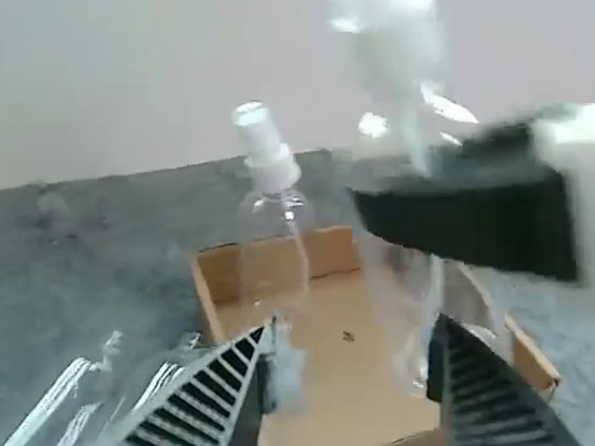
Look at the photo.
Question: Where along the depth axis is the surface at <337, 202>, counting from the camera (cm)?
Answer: around 46.4 cm

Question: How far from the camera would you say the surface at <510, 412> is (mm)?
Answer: around 97 mm

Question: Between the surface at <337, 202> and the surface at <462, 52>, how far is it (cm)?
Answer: around 18.7 cm

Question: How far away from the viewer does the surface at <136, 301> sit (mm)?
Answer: around 367 mm

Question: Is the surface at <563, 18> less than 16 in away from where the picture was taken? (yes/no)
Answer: no

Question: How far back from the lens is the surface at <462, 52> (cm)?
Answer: around 52.0 cm

